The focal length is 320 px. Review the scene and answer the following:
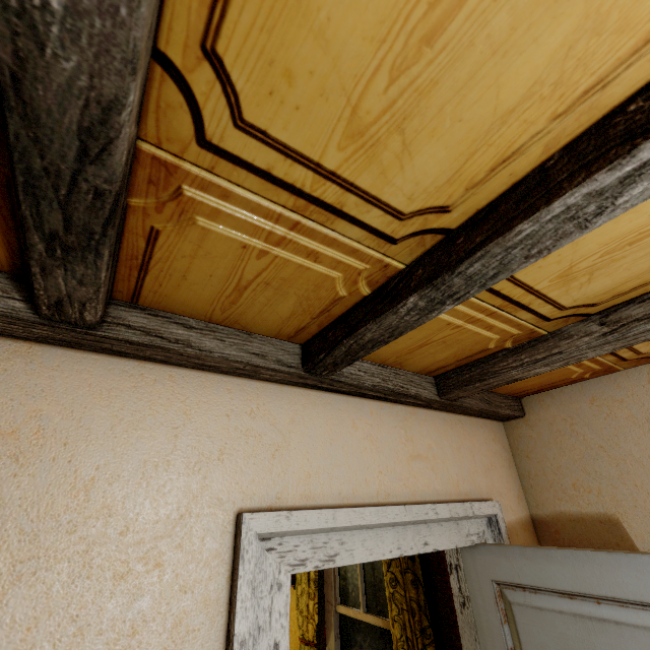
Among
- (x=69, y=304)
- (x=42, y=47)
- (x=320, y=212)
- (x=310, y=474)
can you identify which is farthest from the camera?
(x=310, y=474)

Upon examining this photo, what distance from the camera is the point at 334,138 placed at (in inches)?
24.2

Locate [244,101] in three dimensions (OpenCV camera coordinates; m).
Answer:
(-0.14, -0.38, 0.55)

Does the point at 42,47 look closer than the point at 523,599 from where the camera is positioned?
Yes

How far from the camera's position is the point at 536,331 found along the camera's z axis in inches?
53.7

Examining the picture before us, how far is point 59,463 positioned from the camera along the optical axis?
3.04 feet

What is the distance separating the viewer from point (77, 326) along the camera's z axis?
95 cm

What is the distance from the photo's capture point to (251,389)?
4.44 feet

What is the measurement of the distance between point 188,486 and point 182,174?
0.96 m

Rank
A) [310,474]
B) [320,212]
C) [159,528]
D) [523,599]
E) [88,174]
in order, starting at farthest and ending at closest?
[523,599] → [310,474] → [159,528] → [320,212] → [88,174]

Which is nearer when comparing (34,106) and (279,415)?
(34,106)

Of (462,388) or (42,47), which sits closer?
(42,47)

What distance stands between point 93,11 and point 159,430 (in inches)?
42.0

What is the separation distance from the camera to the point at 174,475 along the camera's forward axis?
3.51 feet

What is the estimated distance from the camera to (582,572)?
4.27ft

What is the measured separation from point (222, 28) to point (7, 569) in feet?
4.08

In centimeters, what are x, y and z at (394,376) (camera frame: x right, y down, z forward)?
(35, 26, 163)

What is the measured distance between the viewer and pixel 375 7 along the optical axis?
1.50 feet

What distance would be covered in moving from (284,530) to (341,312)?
790 mm

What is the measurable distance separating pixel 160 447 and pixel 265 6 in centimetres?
116

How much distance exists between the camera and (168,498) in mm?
1035

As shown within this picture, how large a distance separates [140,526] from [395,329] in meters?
0.98

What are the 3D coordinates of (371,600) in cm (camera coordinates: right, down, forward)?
(42, 251, 296)
